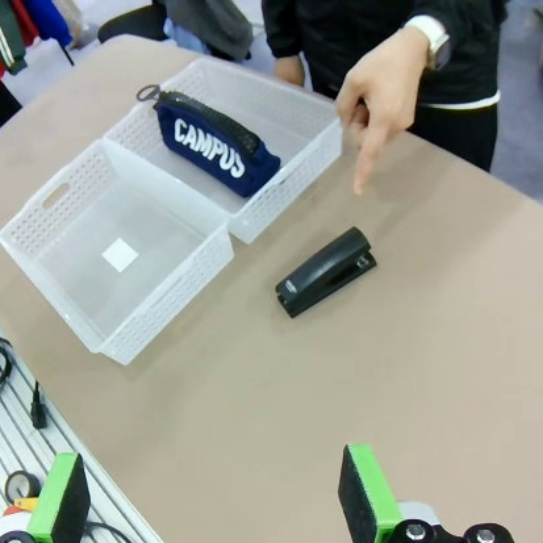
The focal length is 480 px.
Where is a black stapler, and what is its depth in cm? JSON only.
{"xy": [345, 259], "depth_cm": 49.2}
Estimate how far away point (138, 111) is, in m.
0.672
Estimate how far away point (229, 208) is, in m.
0.624
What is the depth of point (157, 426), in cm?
52.2
